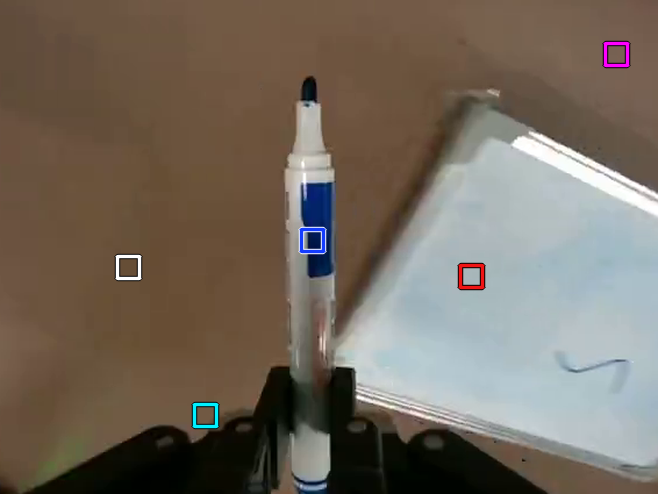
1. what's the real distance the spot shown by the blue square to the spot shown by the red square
The vector from the spot shown by the blue square to the spot shown by the red square has a length of 282 mm.
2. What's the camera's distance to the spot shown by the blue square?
In this image, the depth of the spot shown by the blue square is roughly 129 mm.
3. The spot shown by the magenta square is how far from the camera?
The estimated depth of the spot shown by the magenta square from the camera is 301 mm.
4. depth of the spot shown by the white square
Measured from the camera, the spot shown by the white square is 383 mm away.
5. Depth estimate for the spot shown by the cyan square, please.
Relative to the camera, the spot shown by the cyan square sits at a depth of 477 mm.
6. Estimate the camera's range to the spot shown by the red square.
The estimated depth of the spot shown by the red square from the camera is 380 mm.
